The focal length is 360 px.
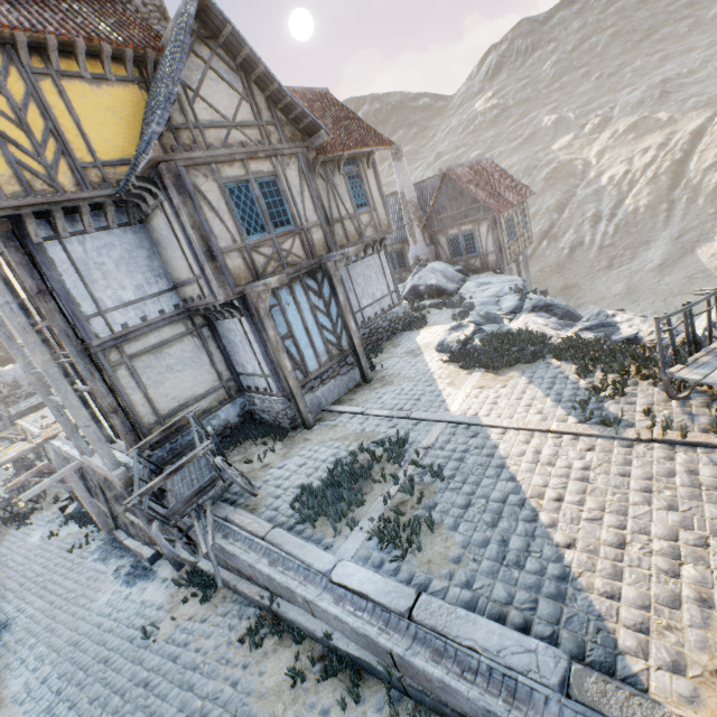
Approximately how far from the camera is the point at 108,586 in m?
11.0

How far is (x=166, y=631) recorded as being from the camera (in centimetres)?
789

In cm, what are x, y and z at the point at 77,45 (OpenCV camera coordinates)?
(-589, -657, 752)

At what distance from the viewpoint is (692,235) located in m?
32.7

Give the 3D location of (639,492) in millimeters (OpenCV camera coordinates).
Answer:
(3905, 1863, 4988)

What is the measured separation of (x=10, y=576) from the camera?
1379 cm

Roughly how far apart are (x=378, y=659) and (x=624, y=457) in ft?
15.4

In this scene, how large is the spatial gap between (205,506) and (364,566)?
417cm

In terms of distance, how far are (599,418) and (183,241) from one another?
31.1 feet

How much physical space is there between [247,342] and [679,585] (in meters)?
9.28

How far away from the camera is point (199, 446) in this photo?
23.8ft

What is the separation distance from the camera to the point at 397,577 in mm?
4969

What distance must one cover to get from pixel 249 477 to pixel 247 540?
2.15m

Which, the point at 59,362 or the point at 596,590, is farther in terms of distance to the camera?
the point at 59,362

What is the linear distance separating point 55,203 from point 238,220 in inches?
143

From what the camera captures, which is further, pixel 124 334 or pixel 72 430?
pixel 72 430

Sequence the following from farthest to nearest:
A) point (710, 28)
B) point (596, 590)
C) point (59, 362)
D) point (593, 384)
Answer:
point (710, 28)
point (59, 362)
point (593, 384)
point (596, 590)

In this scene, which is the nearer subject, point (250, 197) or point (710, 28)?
point (250, 197)

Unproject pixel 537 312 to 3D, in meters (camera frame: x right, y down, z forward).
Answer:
(6.25, -1.63, 12.53)

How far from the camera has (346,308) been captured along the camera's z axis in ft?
35.1

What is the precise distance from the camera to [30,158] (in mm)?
7211

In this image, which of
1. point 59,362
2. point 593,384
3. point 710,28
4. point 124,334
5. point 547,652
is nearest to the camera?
point 547,652

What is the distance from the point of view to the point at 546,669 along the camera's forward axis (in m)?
3.46
